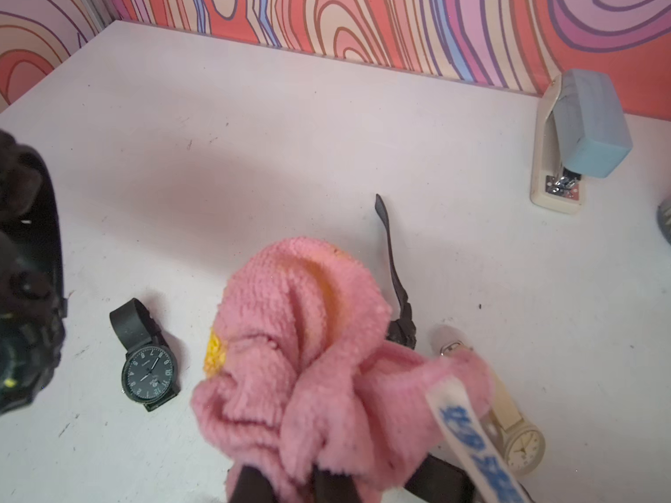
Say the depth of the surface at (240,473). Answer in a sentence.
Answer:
That's 2.5 inches.
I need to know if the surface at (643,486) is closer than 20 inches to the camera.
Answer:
yes
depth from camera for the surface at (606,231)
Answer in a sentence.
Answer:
It's 11.8 inches away.
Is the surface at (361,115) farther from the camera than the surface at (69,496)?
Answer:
yes
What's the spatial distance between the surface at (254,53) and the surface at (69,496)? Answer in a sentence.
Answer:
The distance is about 19.7 inches.
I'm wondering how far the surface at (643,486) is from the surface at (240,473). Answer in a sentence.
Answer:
My estimate is 10.7 inches.
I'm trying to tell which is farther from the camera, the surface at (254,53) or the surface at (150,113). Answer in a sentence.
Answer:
The surface at (254,53) is farther.
